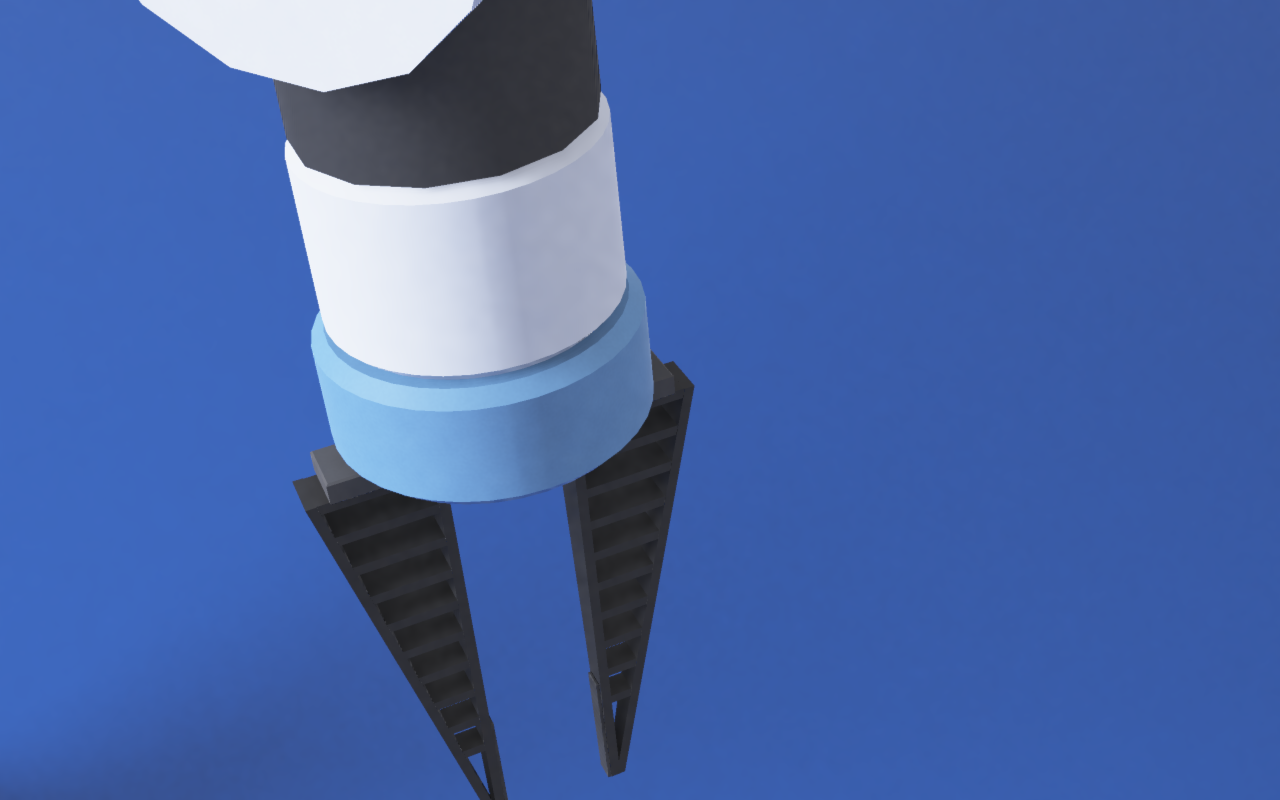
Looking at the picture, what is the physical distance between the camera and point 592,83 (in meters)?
0.33

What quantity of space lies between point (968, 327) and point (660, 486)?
73.5 centimetres

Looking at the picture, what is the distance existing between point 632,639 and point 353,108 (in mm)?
187

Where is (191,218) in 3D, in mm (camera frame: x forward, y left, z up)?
(1146, 311, 126)

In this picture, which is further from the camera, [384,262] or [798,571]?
[798,571]

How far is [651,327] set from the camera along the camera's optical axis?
109.1 centimetres

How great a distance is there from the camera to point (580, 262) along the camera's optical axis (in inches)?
13.34

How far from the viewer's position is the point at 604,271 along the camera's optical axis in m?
0.35

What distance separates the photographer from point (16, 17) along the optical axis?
1.34 meters

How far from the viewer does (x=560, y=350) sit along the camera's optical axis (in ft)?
1.13

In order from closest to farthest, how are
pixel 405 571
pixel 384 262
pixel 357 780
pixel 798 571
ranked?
pixel 384 262
pixel 405 571
pixel 357 780
pixel 798 571

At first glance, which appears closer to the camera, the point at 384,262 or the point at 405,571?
the point at 384,262

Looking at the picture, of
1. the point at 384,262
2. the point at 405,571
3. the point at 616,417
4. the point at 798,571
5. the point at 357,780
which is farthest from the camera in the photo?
the point at 798,571

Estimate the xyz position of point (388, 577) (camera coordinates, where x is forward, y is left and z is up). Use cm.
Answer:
(39.9, 6.1, -4.3)

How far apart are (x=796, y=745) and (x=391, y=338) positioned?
55.3cm

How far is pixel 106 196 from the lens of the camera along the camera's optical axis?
1159 mm

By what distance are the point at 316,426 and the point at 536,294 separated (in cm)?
68.4

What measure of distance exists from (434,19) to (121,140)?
1007 mm

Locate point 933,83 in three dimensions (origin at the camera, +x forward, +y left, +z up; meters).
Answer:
(1.363, -0.242, 0.261)

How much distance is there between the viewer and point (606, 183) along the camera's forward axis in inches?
13.44

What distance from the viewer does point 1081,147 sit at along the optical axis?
130.3 centimetres

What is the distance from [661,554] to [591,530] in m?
0.02
